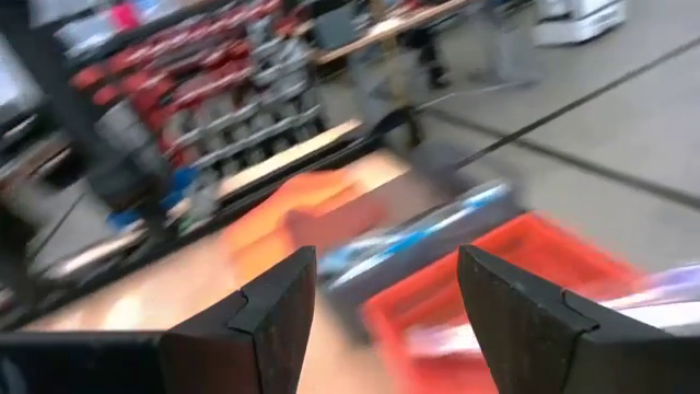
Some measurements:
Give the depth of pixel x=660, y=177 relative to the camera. ~1.48 meters
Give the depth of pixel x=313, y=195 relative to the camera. ~0.52 meters
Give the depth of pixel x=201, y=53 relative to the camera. ~1.91 meters
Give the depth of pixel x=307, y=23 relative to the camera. ~2.00 meters
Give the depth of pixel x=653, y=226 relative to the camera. ~1.30 meters
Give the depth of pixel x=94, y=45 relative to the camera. ~2.00 meters
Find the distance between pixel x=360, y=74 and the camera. ~2.45 meters
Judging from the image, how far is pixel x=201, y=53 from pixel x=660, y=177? ~2.26 meters
